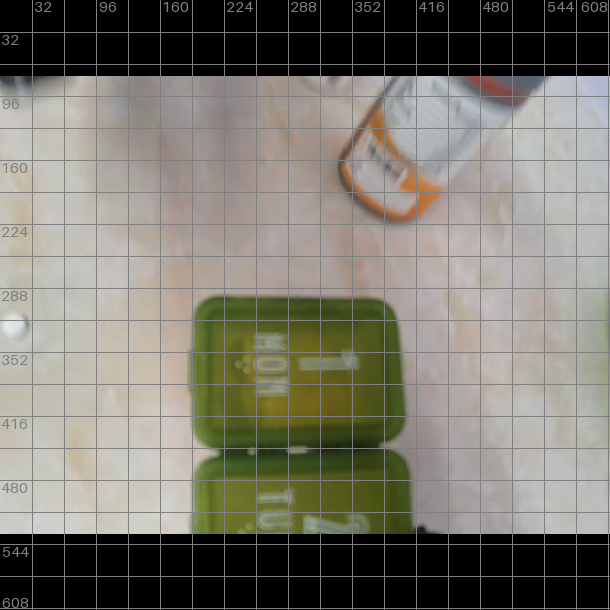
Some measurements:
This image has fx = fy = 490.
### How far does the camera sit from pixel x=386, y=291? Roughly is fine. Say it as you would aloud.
twenty-two centimetres

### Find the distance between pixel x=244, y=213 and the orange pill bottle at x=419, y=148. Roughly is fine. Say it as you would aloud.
eight centimetres

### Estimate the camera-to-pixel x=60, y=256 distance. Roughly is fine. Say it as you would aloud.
seventeen centimetres

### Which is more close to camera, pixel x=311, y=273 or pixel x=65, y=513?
pixel x=65, y=513

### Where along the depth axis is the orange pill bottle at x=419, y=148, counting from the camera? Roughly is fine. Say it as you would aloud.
nineteen centimetres

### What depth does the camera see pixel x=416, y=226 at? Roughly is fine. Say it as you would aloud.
twenty-five centimetres

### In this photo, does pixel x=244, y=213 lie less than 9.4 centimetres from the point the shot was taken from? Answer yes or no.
no

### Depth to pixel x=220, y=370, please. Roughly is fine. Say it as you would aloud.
nine centimetres

